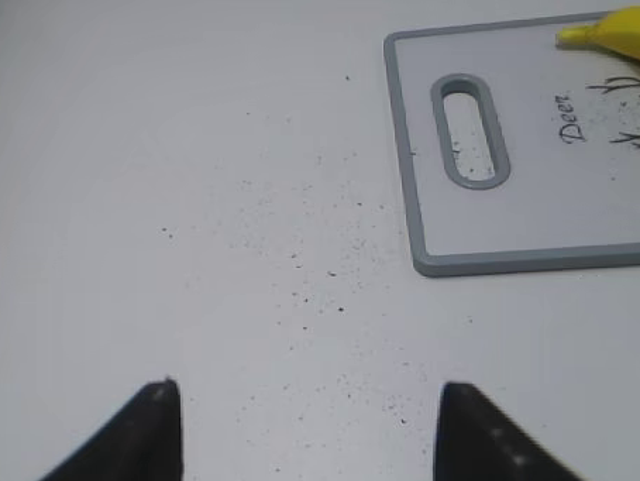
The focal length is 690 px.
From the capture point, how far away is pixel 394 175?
0.451 metres

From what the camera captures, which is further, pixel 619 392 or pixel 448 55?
pixel 448 55

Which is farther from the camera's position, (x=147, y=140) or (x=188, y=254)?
(x=147, y=140)

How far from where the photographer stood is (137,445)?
0.303 feet

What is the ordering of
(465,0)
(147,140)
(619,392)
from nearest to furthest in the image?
(619,392) → (147,140) → (465,0)

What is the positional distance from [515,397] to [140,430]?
288 mm

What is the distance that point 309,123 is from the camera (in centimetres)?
48.8

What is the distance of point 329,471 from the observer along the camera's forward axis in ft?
1.094

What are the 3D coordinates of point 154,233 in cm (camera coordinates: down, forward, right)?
(-0.4, 43.5, -10.5)

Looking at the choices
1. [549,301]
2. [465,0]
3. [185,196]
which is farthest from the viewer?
[465,0]

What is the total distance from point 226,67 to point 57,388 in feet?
0.914

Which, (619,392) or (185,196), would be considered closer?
(619,392)

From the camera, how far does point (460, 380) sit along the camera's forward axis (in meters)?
0.359

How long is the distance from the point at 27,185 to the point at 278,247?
0.612ft

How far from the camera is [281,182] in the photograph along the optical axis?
454mm

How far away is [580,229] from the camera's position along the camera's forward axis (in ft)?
1.325

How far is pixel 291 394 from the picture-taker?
0.360 m

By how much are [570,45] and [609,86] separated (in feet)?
0.161

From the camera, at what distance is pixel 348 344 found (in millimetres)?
376

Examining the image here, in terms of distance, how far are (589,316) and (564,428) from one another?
0.221ft

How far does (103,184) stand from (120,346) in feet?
0.430

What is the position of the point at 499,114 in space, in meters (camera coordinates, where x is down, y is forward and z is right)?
(-0.084, 0.469, 0.120)

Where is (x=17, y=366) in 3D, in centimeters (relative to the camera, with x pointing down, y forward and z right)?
(7.0, 38.2, -16.9)
